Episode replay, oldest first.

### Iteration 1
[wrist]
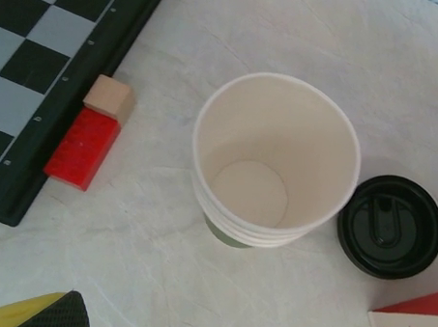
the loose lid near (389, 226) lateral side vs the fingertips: right
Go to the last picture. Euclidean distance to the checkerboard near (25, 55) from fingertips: 31.8 centimeters

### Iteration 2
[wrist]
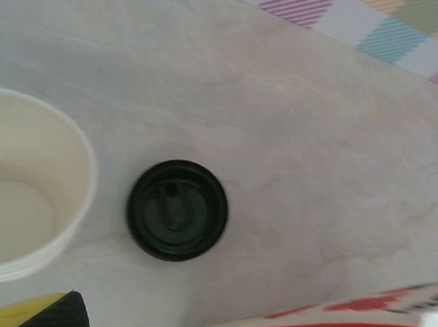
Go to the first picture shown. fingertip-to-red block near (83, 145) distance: 27.4 centimeters
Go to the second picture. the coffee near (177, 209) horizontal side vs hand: left
